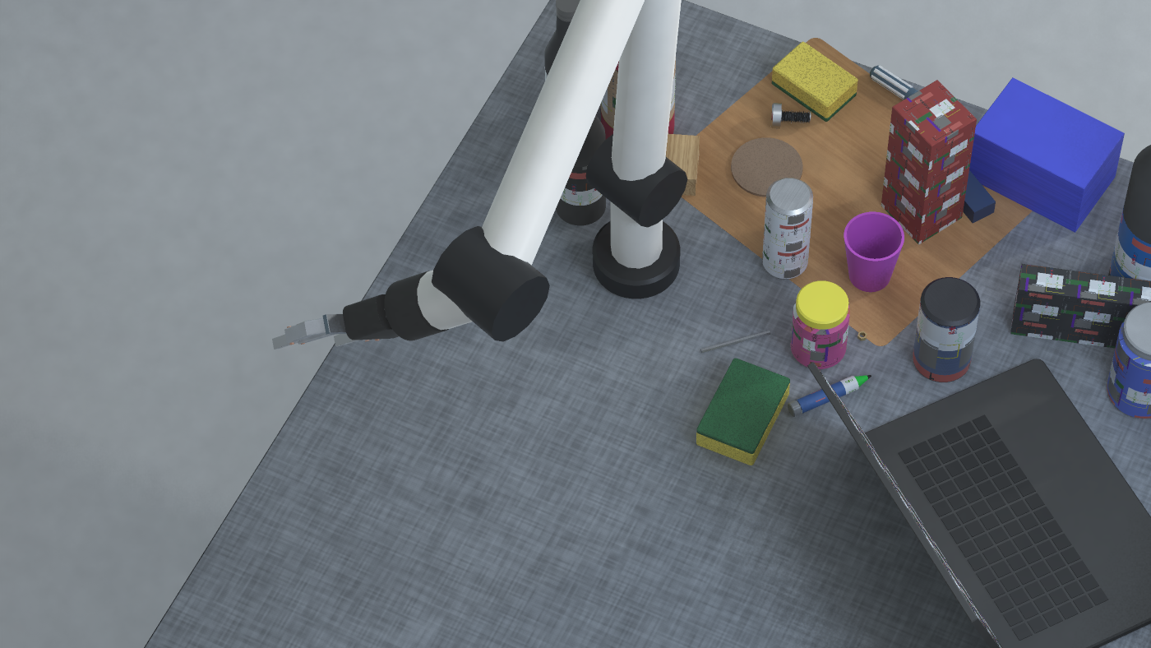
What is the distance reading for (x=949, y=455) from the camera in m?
3.487

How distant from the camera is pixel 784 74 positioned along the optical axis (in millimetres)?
3765

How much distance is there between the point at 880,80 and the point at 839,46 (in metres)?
0.840

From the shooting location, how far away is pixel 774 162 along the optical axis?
12.228 ft

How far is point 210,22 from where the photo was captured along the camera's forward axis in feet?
15.274

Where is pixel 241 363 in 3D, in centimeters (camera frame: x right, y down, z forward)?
(-45.9, 5.5, 431.9)

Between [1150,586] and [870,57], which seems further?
[870,57]

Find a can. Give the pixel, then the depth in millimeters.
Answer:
(945, 329), 3463 millimeters

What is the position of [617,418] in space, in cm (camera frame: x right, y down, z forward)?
(4.7, 10.7, 353.6)

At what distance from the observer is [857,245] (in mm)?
3625

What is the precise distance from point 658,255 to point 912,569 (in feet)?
1.571

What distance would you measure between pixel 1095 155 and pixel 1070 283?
0.186m

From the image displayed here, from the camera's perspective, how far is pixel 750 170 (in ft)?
12.208

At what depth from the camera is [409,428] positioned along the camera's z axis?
3533 millimetres

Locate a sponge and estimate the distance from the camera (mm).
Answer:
(814,81), 3758 mm

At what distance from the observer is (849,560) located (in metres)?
3.430

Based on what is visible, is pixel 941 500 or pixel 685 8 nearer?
pixel 941 500

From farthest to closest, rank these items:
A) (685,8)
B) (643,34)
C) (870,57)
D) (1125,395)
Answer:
(870,57) > (685,8) > (1125,395) > (643,34)

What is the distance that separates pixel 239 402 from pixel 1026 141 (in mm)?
1217
